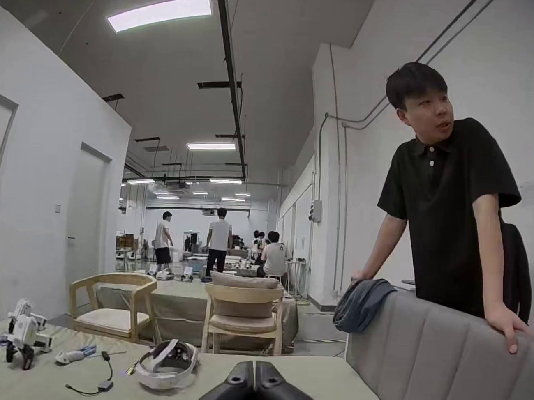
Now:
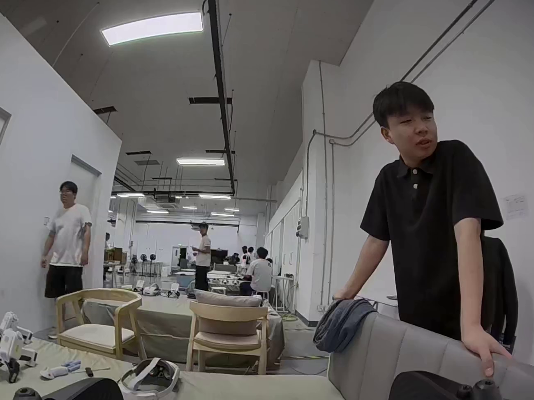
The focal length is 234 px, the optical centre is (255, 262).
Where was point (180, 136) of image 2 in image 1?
[189, 121]
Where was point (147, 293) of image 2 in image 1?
[160, 277]
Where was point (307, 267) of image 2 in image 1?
[320, 251]
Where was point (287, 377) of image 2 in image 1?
[304, 358]
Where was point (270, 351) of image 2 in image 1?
[284, 334]
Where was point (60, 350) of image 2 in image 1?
[75, 335]
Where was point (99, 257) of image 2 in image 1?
[111, 243]
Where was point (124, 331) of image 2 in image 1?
[139, 314]
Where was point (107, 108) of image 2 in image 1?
[115, 95]
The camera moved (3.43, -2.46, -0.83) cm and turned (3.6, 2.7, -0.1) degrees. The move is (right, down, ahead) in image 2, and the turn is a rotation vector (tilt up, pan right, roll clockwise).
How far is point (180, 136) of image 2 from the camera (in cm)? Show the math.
Match in image 1: (189, 121)
Lens distortion: too large to triangulate
Estimated depth ≈ 681.0 cm
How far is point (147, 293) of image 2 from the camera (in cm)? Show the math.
Match in image 1: (160, 277)
Lens distortion: too large to triangulate
Estimated depth ≈ 279.2 cm
